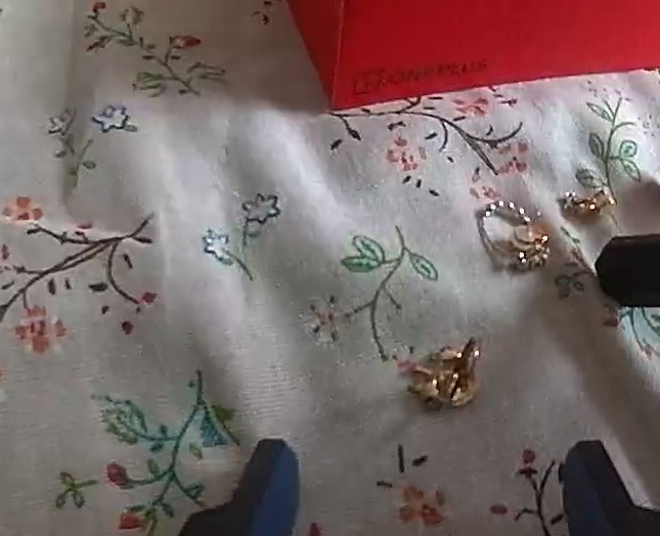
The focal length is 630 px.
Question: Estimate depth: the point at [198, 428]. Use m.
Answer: The camera is 0.126 metres from the point at [198, 428].

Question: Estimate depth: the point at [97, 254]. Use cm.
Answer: Looks like 14.0 centimetres.

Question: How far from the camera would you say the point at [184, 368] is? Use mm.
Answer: That's 131 millimetres.

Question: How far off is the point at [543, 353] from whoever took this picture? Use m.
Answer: The depth is 0.138 metres.

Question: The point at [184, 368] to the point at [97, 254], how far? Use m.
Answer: Somewhere around 0.035 metres.

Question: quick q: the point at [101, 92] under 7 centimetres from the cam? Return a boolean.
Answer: false

